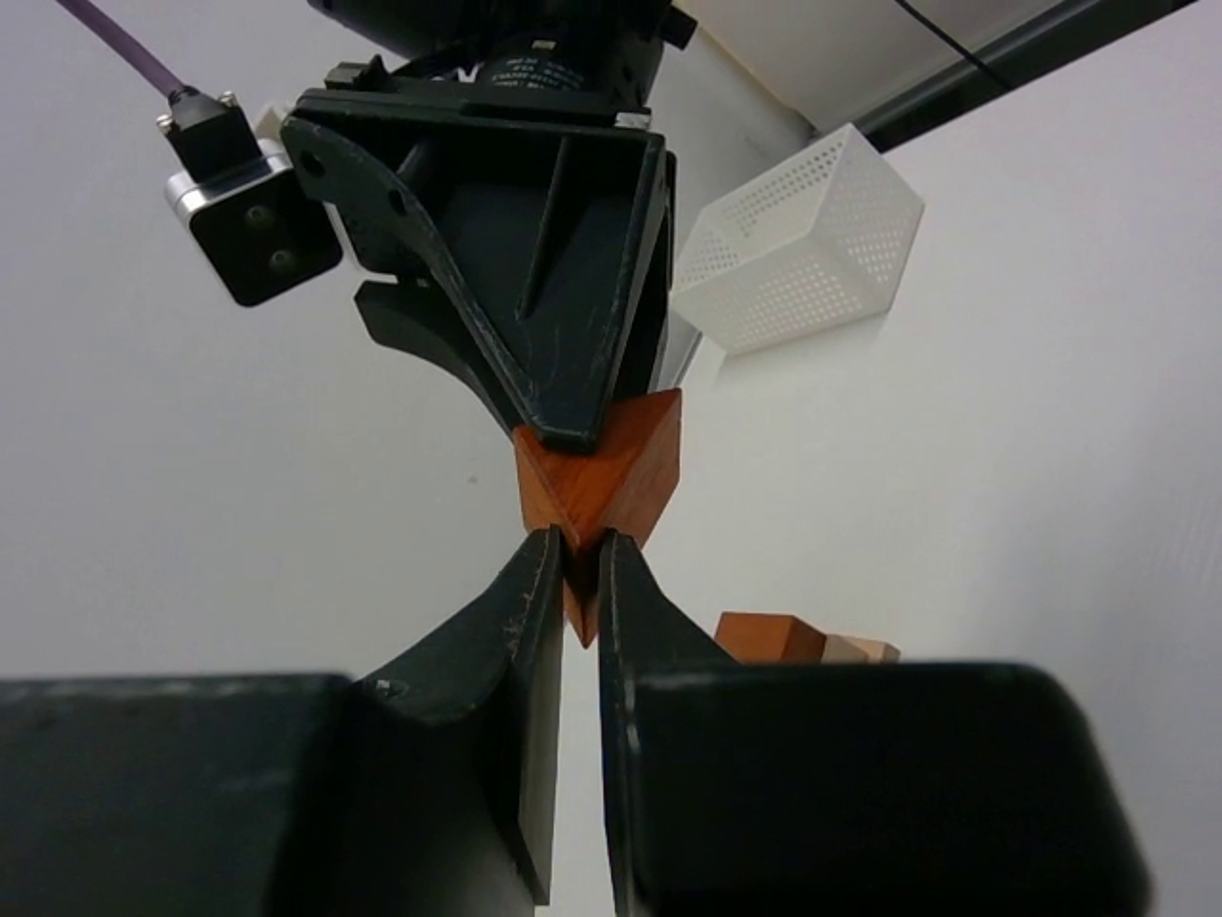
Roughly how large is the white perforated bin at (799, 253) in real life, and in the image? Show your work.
True span ≈ 22.4 cm
Edges: (689, 320), (912, 191)
Apparent span = √((912 − 689)² + (320 − 191)²) = 258 px
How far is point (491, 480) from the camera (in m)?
0.807
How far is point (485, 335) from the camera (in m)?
0.167
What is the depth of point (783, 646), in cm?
40.1
